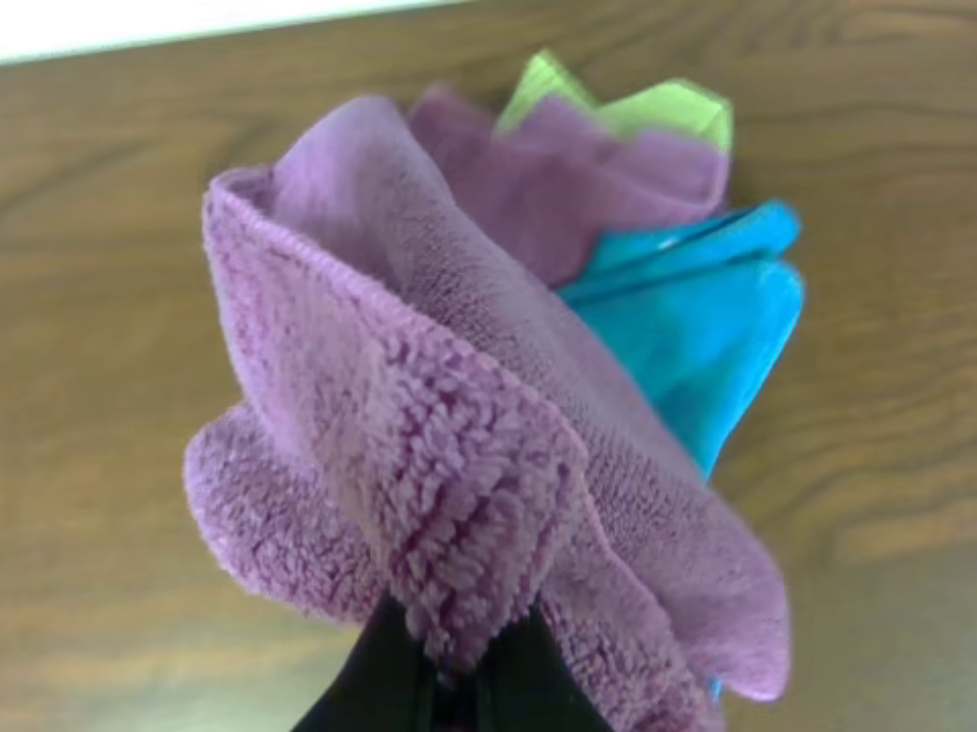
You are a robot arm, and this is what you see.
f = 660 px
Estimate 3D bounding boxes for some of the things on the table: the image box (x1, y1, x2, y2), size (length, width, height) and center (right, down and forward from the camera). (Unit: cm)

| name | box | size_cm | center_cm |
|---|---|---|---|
| green cloth | [499, 51, 733, 150] | [12.0, 4.0, 2.6] | [6.8, -13.7, 36.1] |

